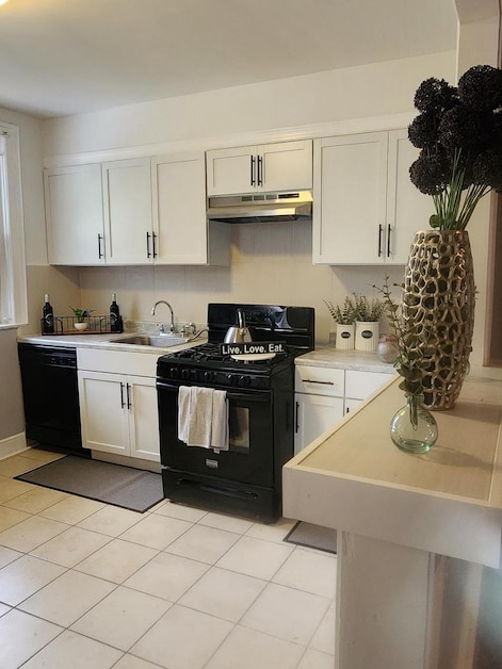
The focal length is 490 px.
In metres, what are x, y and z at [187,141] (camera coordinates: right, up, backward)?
(-0.44, 1.34, -3.43)

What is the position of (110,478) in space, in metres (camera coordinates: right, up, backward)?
(-0.96, -0.99, -3.44)

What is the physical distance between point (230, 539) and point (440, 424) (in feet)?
6.05

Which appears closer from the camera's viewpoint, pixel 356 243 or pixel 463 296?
pixel 463 296

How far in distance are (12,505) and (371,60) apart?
3413mm

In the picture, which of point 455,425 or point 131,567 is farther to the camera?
point 131,567

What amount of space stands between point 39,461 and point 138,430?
0.92 m

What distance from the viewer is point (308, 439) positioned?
2.94 meters

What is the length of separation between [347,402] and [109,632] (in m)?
1.59

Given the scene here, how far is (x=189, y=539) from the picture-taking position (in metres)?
2.67

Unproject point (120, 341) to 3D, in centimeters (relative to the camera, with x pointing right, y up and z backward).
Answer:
(-97, -5, -374)

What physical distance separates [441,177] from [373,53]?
193 centimetres

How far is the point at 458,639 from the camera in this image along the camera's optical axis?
4.79 ft

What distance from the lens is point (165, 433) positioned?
3.07m

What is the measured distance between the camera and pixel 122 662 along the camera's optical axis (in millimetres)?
1855

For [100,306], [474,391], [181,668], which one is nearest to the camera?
[474,391]

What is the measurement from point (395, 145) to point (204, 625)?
8.53ft

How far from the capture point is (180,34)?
2536mm

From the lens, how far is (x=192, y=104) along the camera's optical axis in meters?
3.43

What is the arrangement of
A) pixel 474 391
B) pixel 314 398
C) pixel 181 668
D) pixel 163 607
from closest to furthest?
pixel 474 391 → pixel 181 668 → pixel 163 607 → pixel 314 398

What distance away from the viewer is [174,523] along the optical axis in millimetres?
2847

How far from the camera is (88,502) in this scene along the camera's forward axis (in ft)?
10.2

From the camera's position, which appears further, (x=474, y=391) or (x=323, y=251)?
(x=323, y=251)
